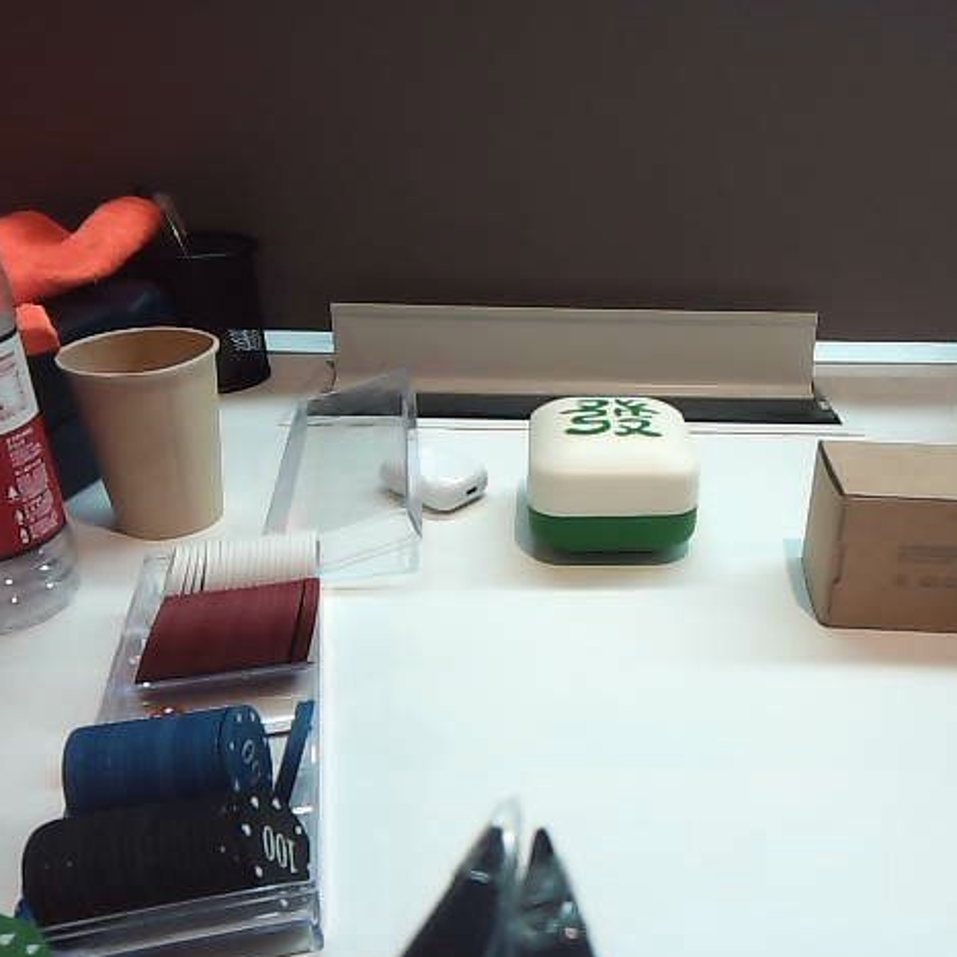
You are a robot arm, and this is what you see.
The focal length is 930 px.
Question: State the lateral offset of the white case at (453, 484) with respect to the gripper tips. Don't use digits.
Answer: left by seventy-eight millimetres

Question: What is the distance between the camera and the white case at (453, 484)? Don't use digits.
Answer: five hundred fifteen millimetres

